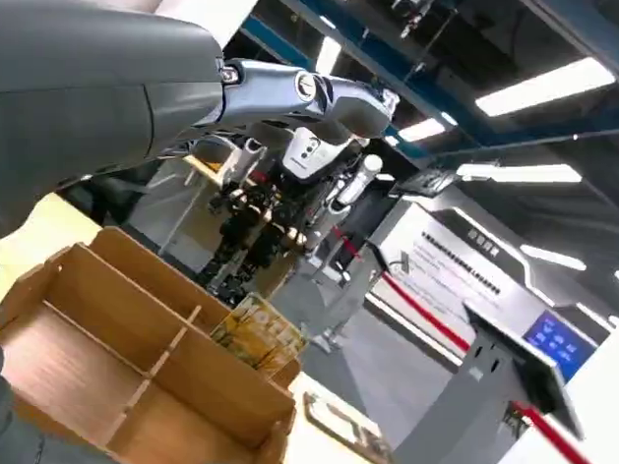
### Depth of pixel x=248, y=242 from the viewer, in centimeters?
254.0 cm

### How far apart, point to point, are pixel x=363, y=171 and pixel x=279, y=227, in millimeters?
571 mm

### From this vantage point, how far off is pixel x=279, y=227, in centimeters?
247.8 cm

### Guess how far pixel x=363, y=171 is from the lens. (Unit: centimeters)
244.4 cm

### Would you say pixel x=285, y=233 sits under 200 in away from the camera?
yes

